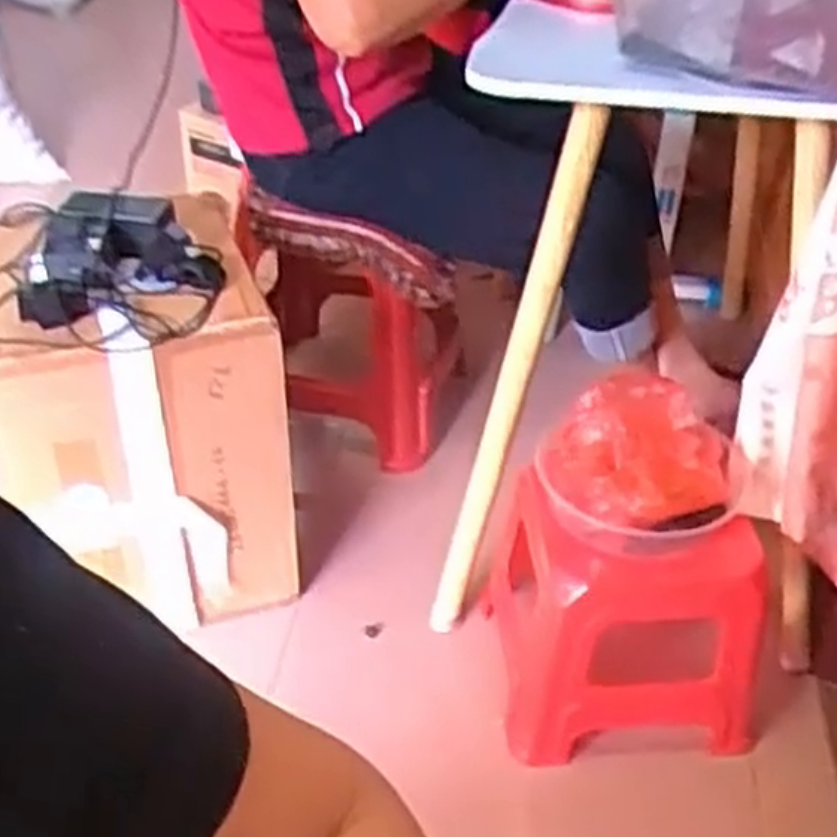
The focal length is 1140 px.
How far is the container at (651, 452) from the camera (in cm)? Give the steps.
Edge pixels: (535, 461), (738, 461)
Real size ≈ 22.2 cm
Size in pixels = 738 − 535 = 203 px
Distance = focal length × real size / size in pixels = 1140 × 22.2 / 203 = 124.7 cm
